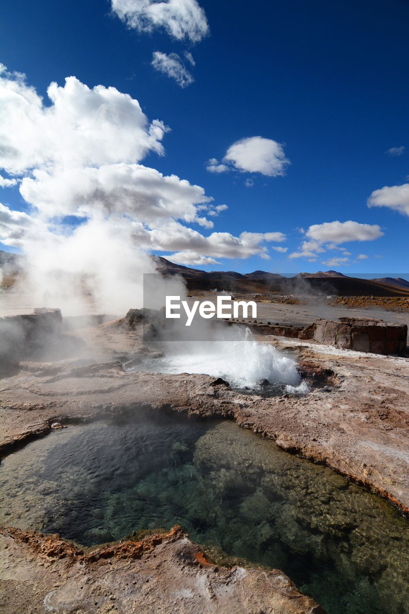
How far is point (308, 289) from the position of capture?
6506cm

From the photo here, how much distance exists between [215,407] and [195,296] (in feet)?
120

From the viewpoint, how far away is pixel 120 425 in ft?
15.3

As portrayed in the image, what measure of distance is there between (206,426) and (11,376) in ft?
14.5

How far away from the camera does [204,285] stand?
72312mm

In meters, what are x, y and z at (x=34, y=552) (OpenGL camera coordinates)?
(-1.29, -1.86, -2.19)

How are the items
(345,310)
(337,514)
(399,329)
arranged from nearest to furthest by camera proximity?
(337,514) → (399,329) → (345,310)

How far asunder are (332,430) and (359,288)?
76.7 metres

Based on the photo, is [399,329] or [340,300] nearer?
[399,329]

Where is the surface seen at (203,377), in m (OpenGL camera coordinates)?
(-0.02, -1.53, -6.31)

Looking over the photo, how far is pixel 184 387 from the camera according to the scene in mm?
5676

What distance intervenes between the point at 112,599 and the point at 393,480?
3.04 meters

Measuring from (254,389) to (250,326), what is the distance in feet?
20.6

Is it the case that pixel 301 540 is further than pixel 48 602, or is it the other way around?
pixel 301 540

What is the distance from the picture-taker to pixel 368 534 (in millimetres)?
2738

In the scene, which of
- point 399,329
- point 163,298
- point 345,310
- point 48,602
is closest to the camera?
point 48,602

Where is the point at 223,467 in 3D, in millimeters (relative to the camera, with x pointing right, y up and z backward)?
(245, -2054, -3697)

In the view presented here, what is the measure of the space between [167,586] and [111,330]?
34.4ft

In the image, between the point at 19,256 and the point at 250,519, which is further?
the point at 19,256

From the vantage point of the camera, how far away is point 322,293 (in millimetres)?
55594

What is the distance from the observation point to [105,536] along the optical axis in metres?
2.62

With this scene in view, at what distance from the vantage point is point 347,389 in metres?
5.83

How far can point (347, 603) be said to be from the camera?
7.06 feet
